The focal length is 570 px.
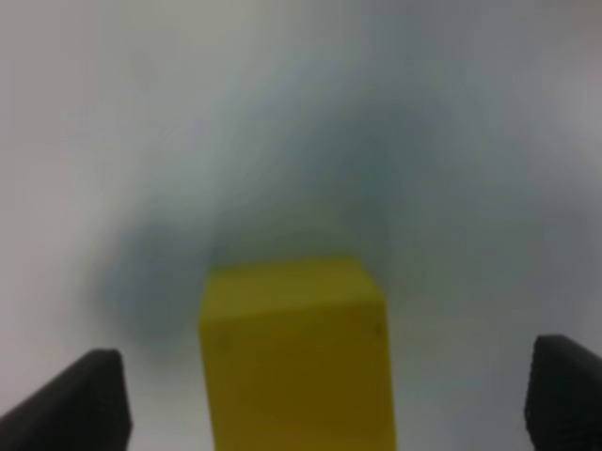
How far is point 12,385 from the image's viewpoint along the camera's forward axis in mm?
150

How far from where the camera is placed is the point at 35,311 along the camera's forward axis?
148mm

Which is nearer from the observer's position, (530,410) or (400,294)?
(530,410)

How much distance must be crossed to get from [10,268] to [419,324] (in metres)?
0.11

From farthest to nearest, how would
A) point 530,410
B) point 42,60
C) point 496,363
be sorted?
1. point 496,363
2. point 42,60
3. point 530,410

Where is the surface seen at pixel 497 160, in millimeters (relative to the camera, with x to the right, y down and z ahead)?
(53, -18, 156)

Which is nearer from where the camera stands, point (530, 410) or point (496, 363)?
point (530, 410)

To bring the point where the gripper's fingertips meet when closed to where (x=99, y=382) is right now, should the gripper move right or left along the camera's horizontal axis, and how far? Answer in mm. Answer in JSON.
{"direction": "left", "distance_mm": 39}

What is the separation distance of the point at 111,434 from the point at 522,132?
4.91 inches

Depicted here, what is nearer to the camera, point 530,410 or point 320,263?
point 530,410

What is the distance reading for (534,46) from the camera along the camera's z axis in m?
0.15

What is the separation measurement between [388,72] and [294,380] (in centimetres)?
8.3

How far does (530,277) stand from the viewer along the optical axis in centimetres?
16.2

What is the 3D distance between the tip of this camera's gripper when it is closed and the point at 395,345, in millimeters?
46

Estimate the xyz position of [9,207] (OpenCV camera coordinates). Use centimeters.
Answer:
(-7.3, -0.5, 14.4)

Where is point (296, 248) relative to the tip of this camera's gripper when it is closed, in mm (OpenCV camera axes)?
(-4, -24, 33)

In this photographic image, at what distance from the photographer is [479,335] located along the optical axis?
0.532 ft

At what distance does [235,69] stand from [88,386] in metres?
0.08

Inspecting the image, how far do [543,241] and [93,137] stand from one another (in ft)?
0.40

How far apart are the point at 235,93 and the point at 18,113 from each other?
0.174 ft

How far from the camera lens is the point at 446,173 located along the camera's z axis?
155mm

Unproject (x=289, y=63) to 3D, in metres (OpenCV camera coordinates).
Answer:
(-0.004, -0.042, 0.147)

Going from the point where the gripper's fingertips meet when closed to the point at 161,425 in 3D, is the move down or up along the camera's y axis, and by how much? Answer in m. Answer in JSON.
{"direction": "down", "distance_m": 0.024}

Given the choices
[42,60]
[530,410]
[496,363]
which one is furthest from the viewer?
[496,363]

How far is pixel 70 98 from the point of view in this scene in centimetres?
14.2

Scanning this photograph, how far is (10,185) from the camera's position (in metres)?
0.14

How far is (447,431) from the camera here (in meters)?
0.17
